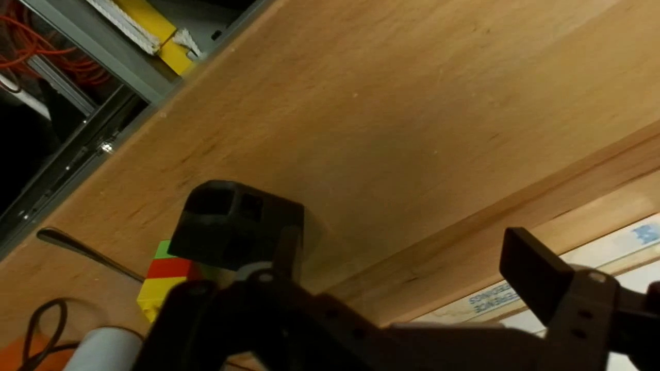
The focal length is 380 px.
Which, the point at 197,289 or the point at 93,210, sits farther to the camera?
the point at 93,210

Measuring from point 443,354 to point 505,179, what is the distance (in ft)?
0.731

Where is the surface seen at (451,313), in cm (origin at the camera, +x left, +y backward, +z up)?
(-12.5, -39.3, -13.1)

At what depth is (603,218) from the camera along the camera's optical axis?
1.014ft

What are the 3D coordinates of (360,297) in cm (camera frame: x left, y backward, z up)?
(-2.9, -37.8, -11.0)

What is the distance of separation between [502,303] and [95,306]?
0.400 m

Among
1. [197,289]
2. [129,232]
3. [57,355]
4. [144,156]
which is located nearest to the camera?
[197,289]

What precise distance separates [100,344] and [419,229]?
33.0 centimetres

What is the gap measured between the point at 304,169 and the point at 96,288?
0.236 meters

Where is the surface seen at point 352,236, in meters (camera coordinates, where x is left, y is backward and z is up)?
(-0.017, -0.317, -0.041)

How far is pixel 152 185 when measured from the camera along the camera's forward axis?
0.271 m

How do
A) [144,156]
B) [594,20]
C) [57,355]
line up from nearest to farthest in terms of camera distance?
1. [594,20]
2. [144,156]
3. [57,355]

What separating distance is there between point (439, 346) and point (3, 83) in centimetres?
155.0

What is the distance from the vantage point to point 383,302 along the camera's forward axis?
1.263 feet

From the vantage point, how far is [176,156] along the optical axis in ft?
0.837

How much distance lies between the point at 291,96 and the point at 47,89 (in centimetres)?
134.1

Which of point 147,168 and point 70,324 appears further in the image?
point 70,324

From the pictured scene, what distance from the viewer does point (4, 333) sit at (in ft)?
1.269

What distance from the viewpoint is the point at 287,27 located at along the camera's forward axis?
20.5 cm

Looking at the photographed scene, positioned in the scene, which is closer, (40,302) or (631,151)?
(631,151)

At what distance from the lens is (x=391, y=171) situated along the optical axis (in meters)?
0.272

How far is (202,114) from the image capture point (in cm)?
23.6

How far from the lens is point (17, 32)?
3.610 ft
